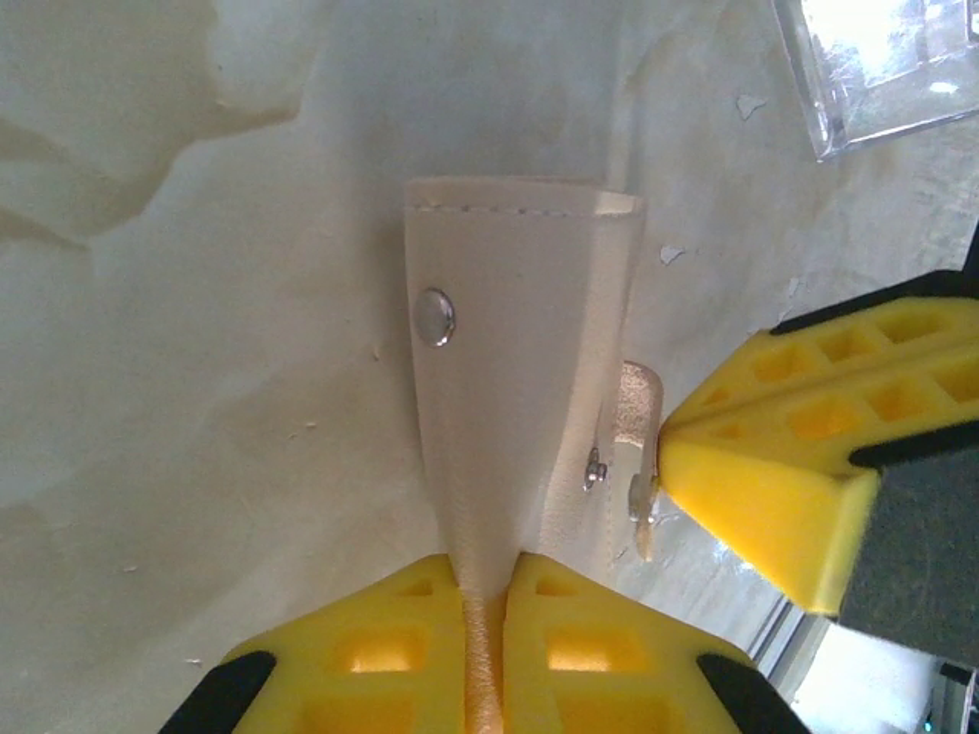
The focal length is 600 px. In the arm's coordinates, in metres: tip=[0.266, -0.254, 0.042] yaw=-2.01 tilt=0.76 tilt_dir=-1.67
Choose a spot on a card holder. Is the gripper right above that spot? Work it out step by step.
Card holder: pixel (505, 352)
Spot straight below the gripper: (382, 526)
Error right in the image ~ -0.009 m (measured in the arm's xy plane; from this camera angle, the point appears right of the landing spot)
Error up in the image ~ 0.040 m
Image right, in the arm's axes = (cos(yaw), sin(yaw)) = (cos(-2.01), sin(-2.01)) = (-0.425, -0.905)
Image up, in the arm's axes = (-sin(yaw), cos(yaw)) = (0.905, -0.425)
Move = error right * image right + error up * image up = -0.009 * (-0.425, -0.905) + 0.040 * (0.905, -0.425) = (0.040, -0.009) m
Goal = tip + move = (0.266, -0.254) + (0.040, -0.009) = (0.306, -0.263) m
Distance to move = sqrt(0.040**2 + (-0.009)**2) = 0.041 m
Lined up (within 0.02 m)? 0.041 >= 0.02, so no
